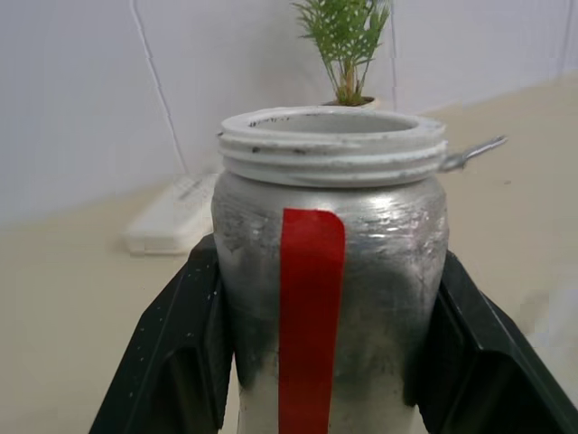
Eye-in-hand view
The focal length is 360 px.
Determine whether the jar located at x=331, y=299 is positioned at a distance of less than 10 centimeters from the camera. Yes.
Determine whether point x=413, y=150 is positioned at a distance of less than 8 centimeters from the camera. Yes.
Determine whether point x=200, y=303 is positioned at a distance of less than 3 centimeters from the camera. No.
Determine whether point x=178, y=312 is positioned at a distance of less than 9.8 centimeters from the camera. Yes.
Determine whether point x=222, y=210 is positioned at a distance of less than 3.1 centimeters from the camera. No.
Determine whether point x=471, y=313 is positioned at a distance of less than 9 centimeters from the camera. Yes.
